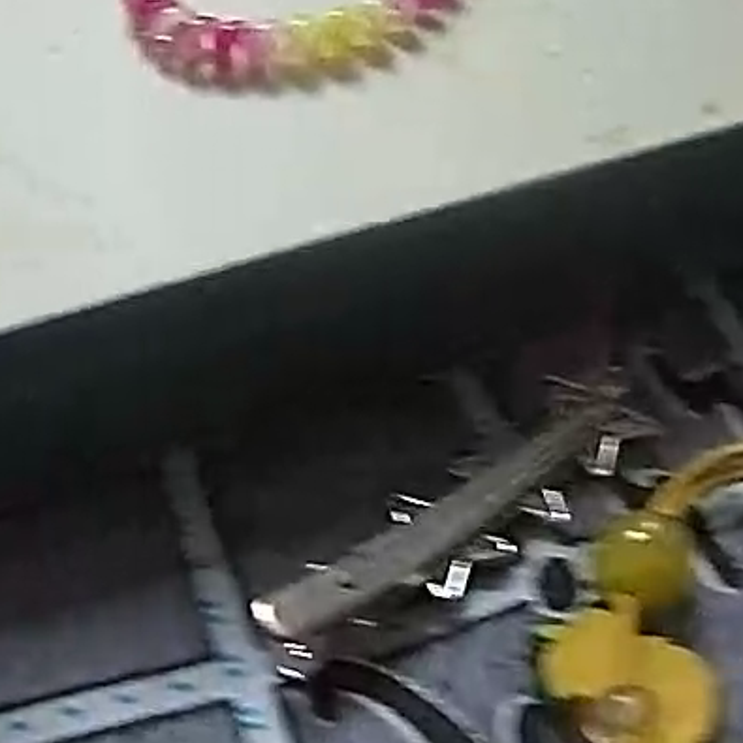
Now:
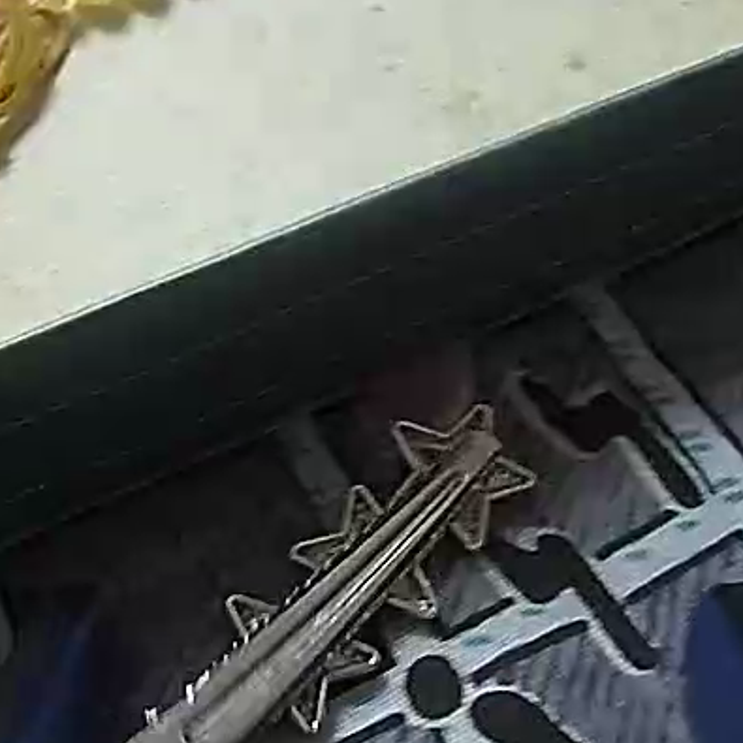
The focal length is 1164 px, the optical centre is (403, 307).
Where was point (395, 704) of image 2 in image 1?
[523, 594]
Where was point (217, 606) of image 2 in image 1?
[383, 504]
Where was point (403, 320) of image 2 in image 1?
[557, 291]
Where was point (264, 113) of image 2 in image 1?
[448, 127]
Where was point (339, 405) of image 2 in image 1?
[497, 361]
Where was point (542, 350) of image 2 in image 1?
[668, 335]
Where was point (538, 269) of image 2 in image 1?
[669, 264]
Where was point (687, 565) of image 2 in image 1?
out of view
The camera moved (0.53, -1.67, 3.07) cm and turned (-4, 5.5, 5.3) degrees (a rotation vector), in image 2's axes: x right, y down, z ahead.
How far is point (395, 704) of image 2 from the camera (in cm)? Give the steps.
Same point in image 1: (523, 594)
Lens distortion: too large to triangulate
Estimated depth ~ 12.0 cm
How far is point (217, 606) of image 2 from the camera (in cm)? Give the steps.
Same point in image 1: (383, 504)
Lens distortion: too large to triangulate
Estimated depth ~ 12.6 cm
